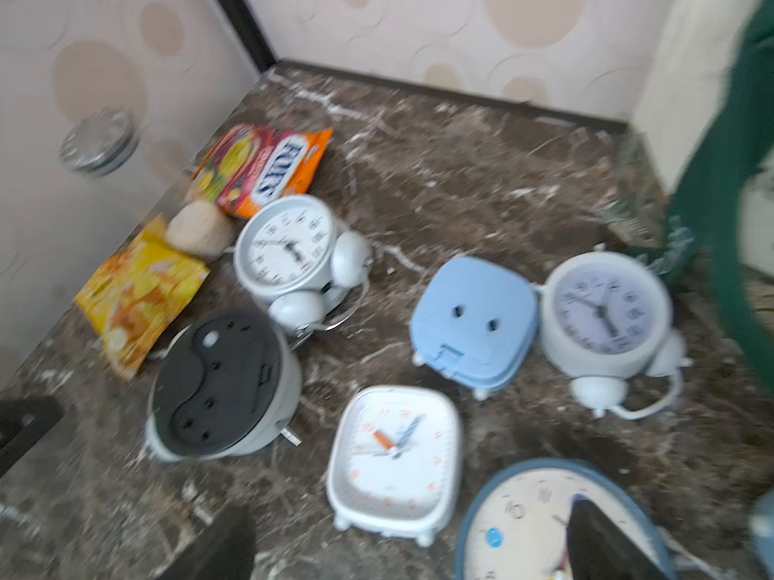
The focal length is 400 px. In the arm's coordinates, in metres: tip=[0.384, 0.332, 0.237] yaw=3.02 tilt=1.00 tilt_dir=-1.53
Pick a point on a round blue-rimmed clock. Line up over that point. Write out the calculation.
Round blue-rimmed clock: at (521, 555)
Spot straight below the gripper: (483, 536)
Offset right in the image: about 0.023 m
Offset up in the image: about -0.009 m
Image right, in the arm's axes = (cos(yaw), sin(yaw)) = (cos(3.02), sin(3.02)) = (-0.993, 0.121)
Image up, in the arm's axes = (-sin(yaw), cos(yaw)) = (-0.121, -0.993)
Move = offset right * image right + offset up * image up = 0.023 * (-0.993, 0.121) + (-0.009) * (-0.121, -0.993) = (-0.022, 0.012) m
New position = tip + move = (0.384, 0.332) + (-0.022, 0.012) = (0.362, 0.344) m
Length of the move = sqrt((-0.022)^2 + 0.012^2) = 0.025 m
Already lined up (within 0.02 m)? 0.025 >= 0.02, so no
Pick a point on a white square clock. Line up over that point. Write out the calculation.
White square clock: at (395, 454)
Spot straight below the gripper: (483, 536)
Offset right in the image: about -0.057 m
Offset up in the image: about 0.047 m
Image right, in the arm's axes = (cos(yaw), sin(yaw)) = (cos(3.02), sin(3.02)) = (-0.993, 0.121)
Image up, in the arm's axes = (-sin(yaw), cos(yaw)) = (-0.121, -0.993)
Move = offset right * image right + offset up * image up = -0.057 * (-0.993, 0.121) + 0.047 * (-0.121, -0.993) = (0.051, -0.054) m
New position = tip + move = (0.384, 0.332) + (0.051, -0.054) = (0.435, 0.278) m
Length of the move = sqrt(0.051^2 + (-0.054)^2) = 0.074 m
Already lined up (within 0.02 m)? 0.074 >= 0.02, so no
